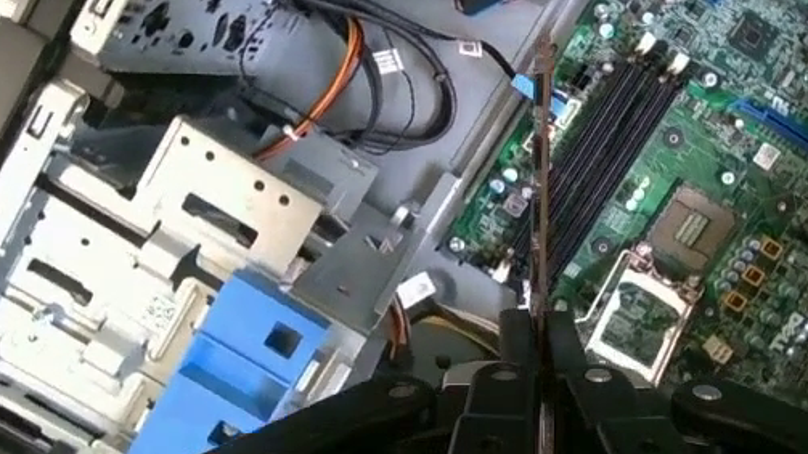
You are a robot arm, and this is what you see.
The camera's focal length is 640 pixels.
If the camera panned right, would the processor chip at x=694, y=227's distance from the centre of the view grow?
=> No.
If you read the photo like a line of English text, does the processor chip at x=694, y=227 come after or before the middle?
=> After.
